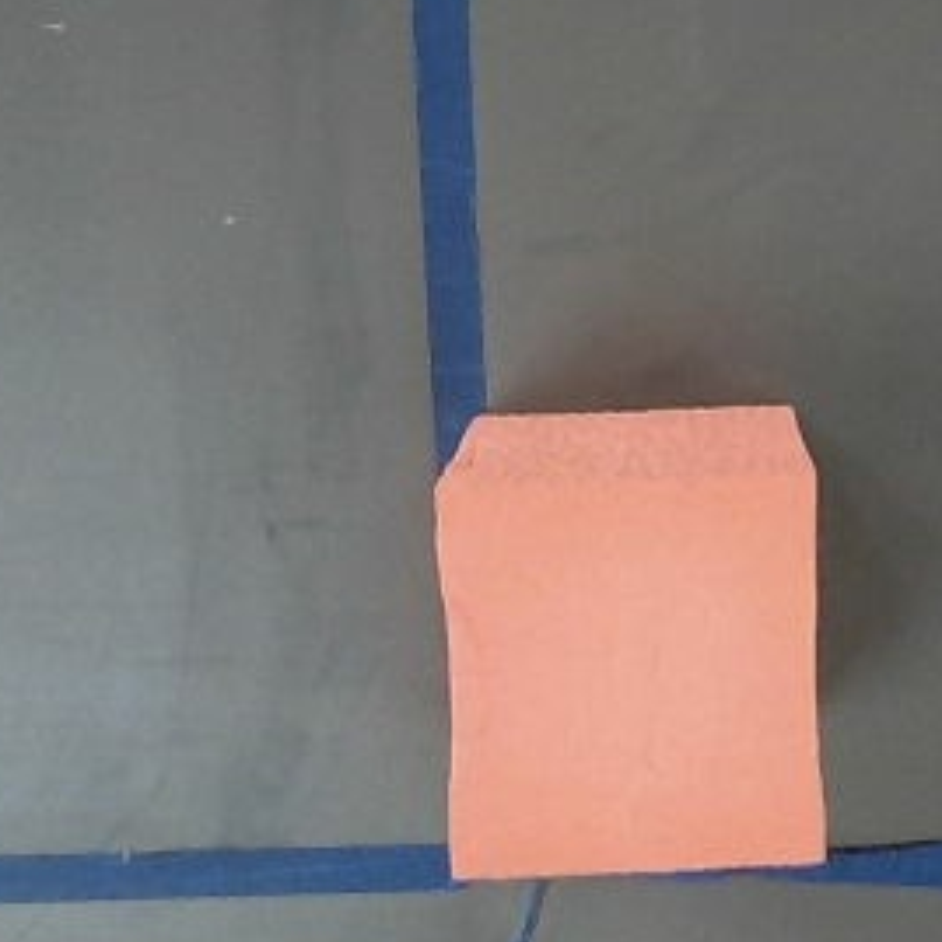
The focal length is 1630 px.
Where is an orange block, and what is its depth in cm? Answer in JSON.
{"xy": [625, 555], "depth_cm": 24.9}
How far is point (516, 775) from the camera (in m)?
0.25
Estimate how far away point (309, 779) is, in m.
0.32
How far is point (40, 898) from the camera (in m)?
0.32
